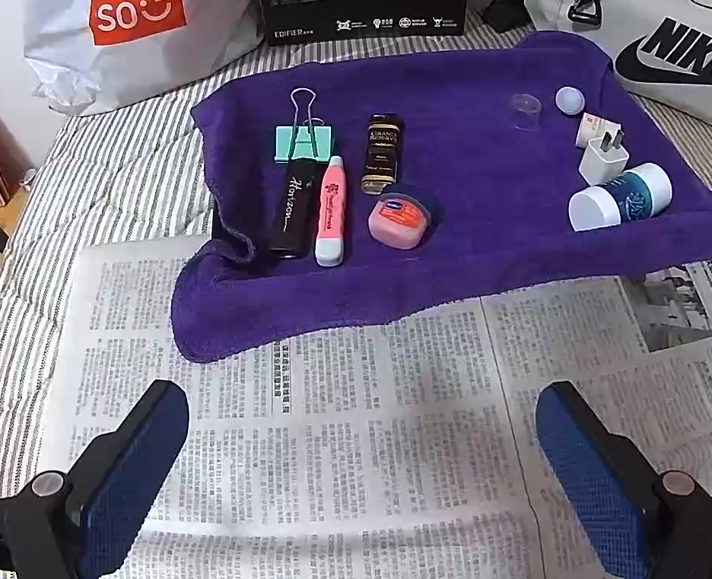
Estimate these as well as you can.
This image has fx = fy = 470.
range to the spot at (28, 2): 0.28 meters
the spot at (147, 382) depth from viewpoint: 0.25 meters
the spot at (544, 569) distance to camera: 0.18 meters
